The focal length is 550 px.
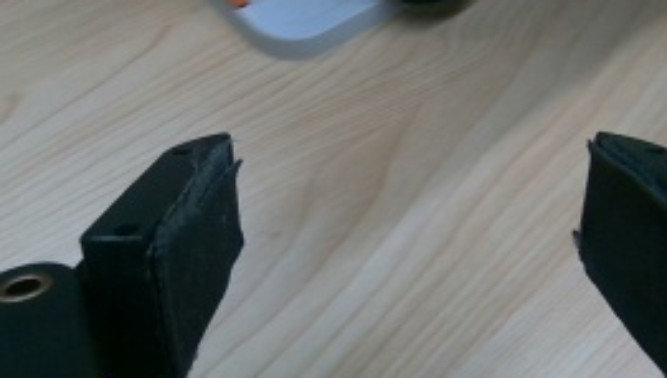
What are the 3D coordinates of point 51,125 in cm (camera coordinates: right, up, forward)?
(-10.5, 2.4, 21.3)

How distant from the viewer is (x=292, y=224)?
198mm

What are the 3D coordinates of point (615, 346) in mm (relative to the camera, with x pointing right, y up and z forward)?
(96, -54, 181)

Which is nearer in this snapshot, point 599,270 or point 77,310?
point 77,310

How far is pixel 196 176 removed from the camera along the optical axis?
9.2 centimetres

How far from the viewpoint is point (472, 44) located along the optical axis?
0.249m

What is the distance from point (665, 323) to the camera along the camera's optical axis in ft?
0.255

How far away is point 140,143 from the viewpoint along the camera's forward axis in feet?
0.695

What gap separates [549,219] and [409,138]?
0.063 metres

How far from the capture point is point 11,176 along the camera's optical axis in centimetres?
20.2

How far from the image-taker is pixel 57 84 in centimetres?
22.3

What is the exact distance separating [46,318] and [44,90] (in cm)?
18.0

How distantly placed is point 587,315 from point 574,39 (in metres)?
0.138

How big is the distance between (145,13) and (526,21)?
175mm

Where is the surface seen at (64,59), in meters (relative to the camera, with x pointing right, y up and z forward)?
(-0.108, 0.052, 0.230)

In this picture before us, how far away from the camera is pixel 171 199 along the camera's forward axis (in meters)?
0.083

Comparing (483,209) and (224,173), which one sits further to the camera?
(483,209)

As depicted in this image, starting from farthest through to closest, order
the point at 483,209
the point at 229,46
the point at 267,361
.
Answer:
the point at 229,46, the point at 483,209, the point at 267,361

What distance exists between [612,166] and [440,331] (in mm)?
105

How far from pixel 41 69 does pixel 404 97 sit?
145mm

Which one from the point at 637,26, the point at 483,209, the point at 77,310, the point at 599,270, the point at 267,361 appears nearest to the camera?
the point at 77,310

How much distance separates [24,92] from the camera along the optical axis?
8.67 inches
